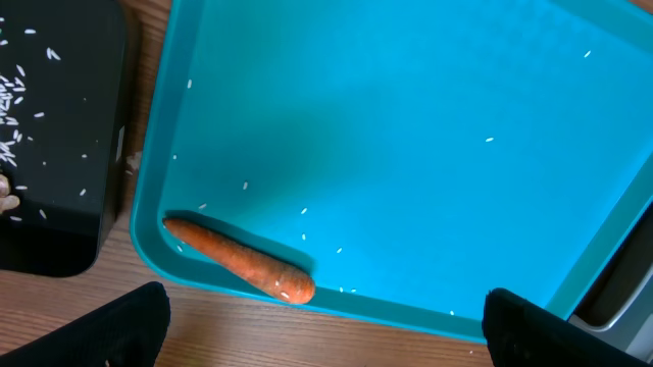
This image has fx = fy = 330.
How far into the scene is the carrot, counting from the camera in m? Looks like 0.257 m.
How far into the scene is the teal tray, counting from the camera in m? Looks like 0.253 m.
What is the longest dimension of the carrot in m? About 0.129 m, I think.
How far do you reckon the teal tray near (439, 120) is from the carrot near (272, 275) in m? I get 0.175 m.
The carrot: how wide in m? Approximately 0.021 m.
